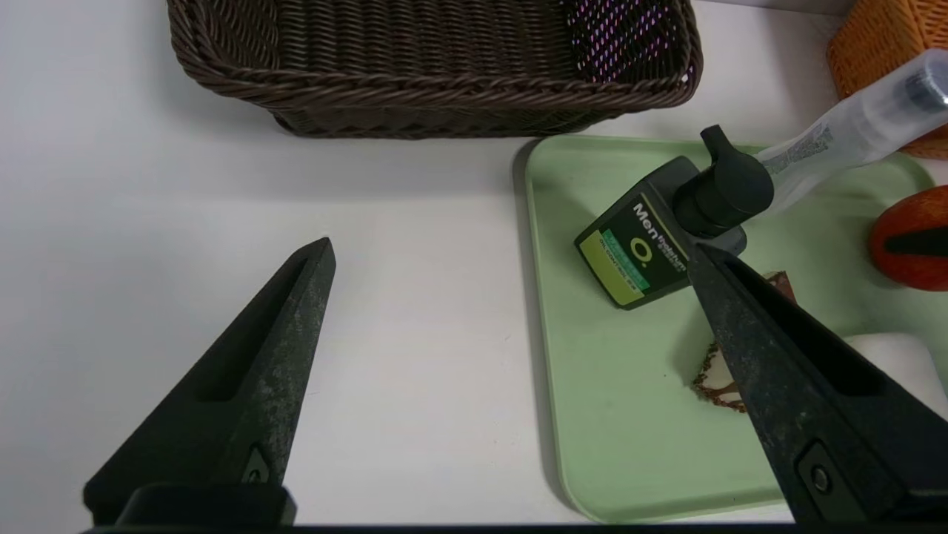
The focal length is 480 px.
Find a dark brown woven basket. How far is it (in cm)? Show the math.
Location: (414, 81)
Edge pixels: (184, 70), (702, 70)
Apparent span = 702 − 184 = 518 px
True span ≈ 28.6 cm
Distance from the camera = focal length × true span ÷ apparent span = 480 × 28.6 ÷ 518 = 26.5 cm
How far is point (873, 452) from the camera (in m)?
0.066
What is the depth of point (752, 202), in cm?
21.9
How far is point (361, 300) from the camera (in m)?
0.308
